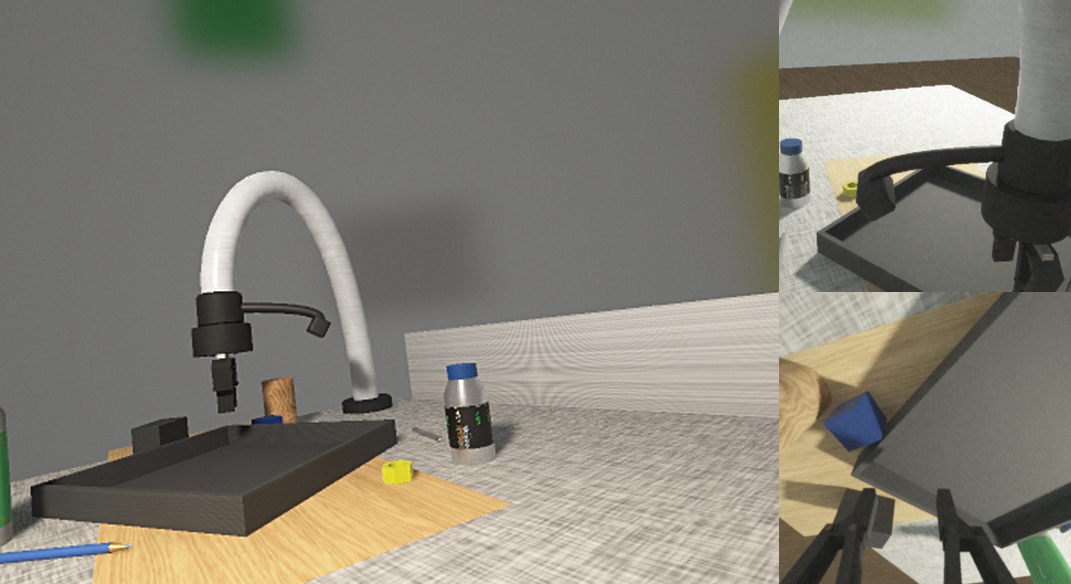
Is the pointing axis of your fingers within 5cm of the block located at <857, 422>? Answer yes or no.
no

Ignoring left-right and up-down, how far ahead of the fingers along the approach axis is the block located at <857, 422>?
2.2cm

